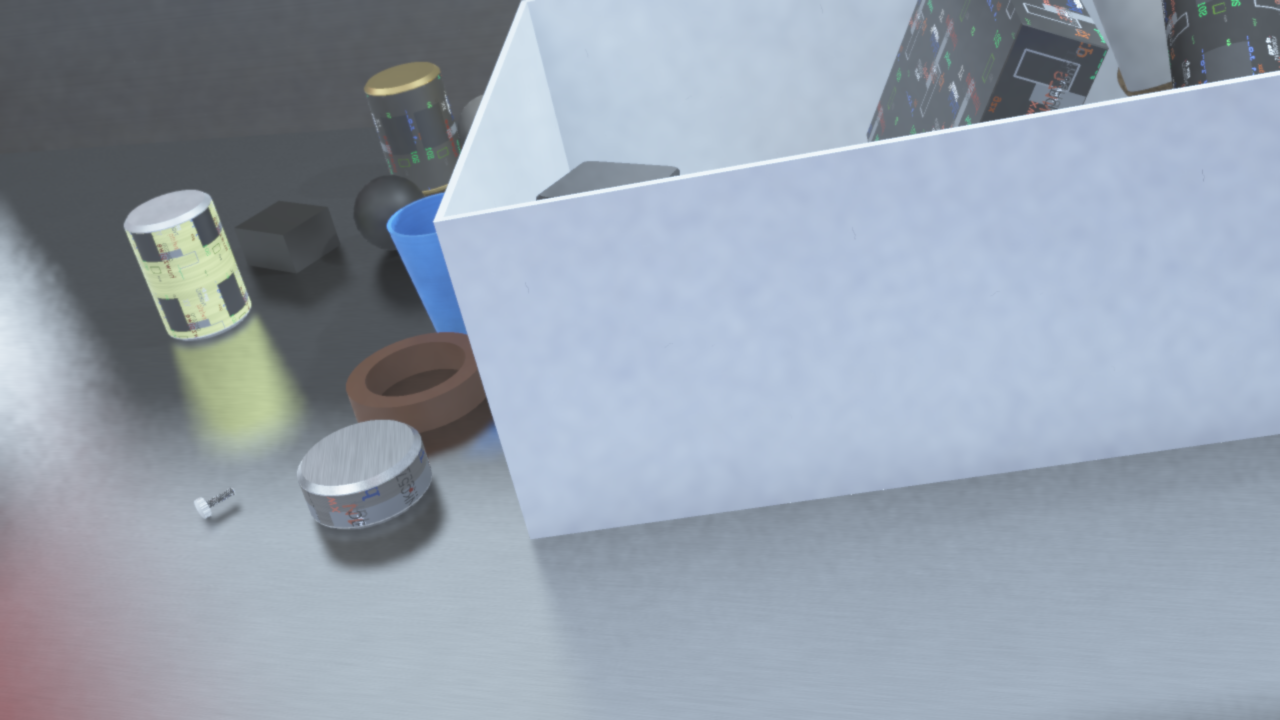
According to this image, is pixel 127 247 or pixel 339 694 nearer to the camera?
pixel 339 694

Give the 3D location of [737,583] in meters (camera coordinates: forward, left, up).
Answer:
(0.887, -0.055, -0.127)

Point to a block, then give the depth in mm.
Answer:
[287, 236], 1391 mm

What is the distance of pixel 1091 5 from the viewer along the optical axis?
1179 mm

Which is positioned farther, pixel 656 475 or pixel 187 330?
pixel 187 330

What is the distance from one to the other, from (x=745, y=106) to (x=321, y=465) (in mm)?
448

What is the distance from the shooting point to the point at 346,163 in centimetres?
162.8

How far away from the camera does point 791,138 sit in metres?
1.246

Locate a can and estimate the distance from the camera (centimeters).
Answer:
(188, 265), 129.0 centimeters

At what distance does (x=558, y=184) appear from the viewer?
99.5 centimetres

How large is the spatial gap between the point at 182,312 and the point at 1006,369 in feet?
2.386

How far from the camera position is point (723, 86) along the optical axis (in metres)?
1.227

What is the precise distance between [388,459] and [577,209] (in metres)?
0.257

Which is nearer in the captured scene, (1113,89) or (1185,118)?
(1185,118)

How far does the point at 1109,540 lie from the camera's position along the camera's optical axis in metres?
0.851

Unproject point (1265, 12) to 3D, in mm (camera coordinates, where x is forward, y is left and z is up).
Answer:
(904, -362, 201)

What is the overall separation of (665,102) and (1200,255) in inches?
19.87

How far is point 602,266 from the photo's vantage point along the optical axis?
2.854ft

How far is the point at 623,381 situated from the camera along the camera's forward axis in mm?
907
